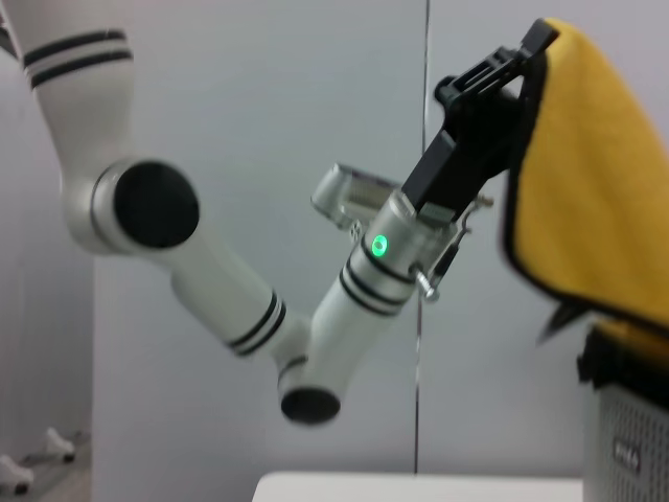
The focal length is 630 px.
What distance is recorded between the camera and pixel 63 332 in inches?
117.25

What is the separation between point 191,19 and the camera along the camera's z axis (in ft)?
2.571

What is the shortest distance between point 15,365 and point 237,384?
2.264 m

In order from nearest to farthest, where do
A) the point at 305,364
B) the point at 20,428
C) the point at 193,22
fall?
the point at 305,364 < the point at 193,22 < the point at 20,428

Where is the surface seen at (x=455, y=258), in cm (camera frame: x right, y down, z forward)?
(14.5, 0.8, 80.9)

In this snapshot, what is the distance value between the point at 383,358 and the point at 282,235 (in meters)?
0.202

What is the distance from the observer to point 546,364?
81.6 cm

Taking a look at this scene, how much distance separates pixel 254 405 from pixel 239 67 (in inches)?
16.71

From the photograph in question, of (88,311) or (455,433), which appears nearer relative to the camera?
(455,433)

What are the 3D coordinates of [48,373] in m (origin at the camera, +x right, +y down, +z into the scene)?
(-1.340, 0.555, 2.923)

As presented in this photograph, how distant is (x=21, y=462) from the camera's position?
274.8 centimetres

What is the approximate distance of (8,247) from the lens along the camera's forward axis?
2.594 metres

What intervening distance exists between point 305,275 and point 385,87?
0.843 ft

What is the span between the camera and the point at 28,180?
2.697m

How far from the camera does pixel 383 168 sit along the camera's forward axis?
2.627 feet

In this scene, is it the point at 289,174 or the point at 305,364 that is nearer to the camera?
the point at 305,364

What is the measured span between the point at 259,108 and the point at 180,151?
11.3 centimetres

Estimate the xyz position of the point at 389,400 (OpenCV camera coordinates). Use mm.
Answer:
(61, 189, 812)

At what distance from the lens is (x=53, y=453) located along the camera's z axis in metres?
2.930

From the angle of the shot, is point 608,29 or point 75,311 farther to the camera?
point 75,311

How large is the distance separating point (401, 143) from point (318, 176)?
4.45 inches

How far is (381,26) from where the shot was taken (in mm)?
786

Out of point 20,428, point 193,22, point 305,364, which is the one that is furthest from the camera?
point 20,428
